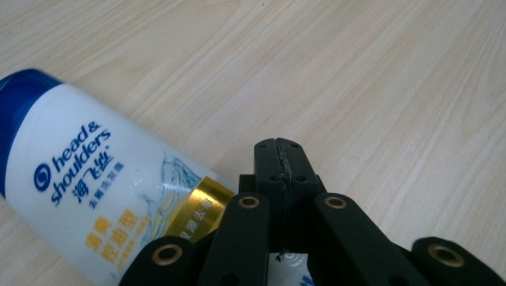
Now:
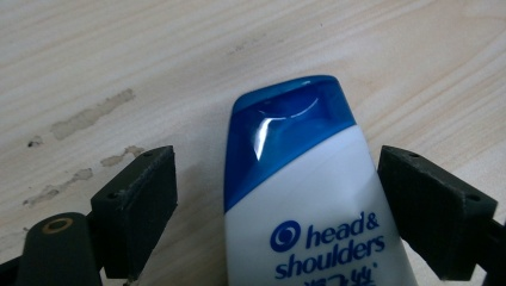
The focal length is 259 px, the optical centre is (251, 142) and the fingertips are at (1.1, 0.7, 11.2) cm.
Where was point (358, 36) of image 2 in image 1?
[129, 38]
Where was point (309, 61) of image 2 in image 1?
[90, 66]
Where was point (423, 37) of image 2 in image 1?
[178, 27]
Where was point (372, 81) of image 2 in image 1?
[143, 67]
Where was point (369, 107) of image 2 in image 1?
[143, 86]
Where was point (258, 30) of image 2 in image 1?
[44, 55]
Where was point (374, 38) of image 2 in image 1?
[141, 36]
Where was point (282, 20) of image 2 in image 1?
[63, 43]
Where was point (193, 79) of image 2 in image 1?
out of view
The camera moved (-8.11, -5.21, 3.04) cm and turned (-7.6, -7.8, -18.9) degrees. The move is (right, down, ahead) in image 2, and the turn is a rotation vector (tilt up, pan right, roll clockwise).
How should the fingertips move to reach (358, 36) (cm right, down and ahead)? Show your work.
Match in image 1: (129, 38)
Lens distortion: small
With the camera's turn undone = (129, 38) rotated by (7.6, 7.8, 18.9) degrees = (208, -28)
Parallax in x = 208 - 358 = -150 px
Pixels from centre = 208 - 251 = -43 px
Depth = (focal length * move right - pixels from centre * move ahead) / parallax = (259 * (-8.11) - (-43) * 3.04) / (-150) = (-2100.49 - (-130.72)) / (-150) = -1969.77 / (-150) = 13.1 cm
Right of the camera = (x - centre x) * depth / focal length = (358 - 251) * 13.1 / 259 = 5.4 cm
Down from the camera = (y - centre y) * depth / focal length = (36 - 142) * 13.1 / 259 = -5.4 cm
Offset = (right, down, depth) - fingertips = (5.4, -5.4, 13.1) - (1.1, 0.7, 11.2) = (4.3, -6.1, 1.9) cm
Between the fingers? no
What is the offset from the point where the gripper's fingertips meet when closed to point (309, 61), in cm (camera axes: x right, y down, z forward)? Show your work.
Match in image 1: (90, 66)
Lens distortion: small
With the camera's turn undone = (90, 66) rotated by (7.6, 7.8, 18.9) degrees = (165, -9)
Parallax in x = 165 - 309 = -144 px
Pixels from centre = 165 - 251 = -86 px
Depth = (focal length * move right - pixels from centre * move ahead) / parallax = (259 * (-8.11) - (-86) * 3.04) / (-144) = (-2100.49 - (-261.44)) / (-144) = -1839.05 / (-144) = 12.8 cm
Right of the camera = (x - centre x) * depth / focal length = (309 - 251) * 12.8 / 259 = 2.9 cm
Down from the camera = (y - centre y) * depth / focal length = (61 - 142) * 12.8 / 259 = -4.0 cm
Offset = (right, down, depth) - fingertips = (2.9, -4.0, 12.8) - (1.1, 0.7, 11.2) = (1.8, -4.7, 1.6) cm
Between the fingers? no
